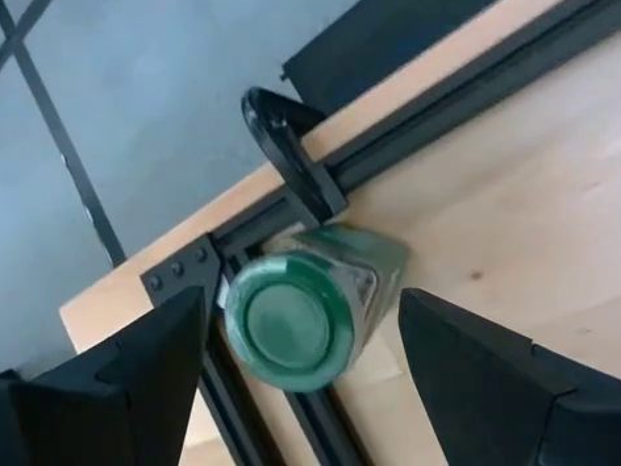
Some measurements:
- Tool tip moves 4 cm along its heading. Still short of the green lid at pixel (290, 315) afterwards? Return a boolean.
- False
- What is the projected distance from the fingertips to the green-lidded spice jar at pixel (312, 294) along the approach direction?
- ~2.0 cm.
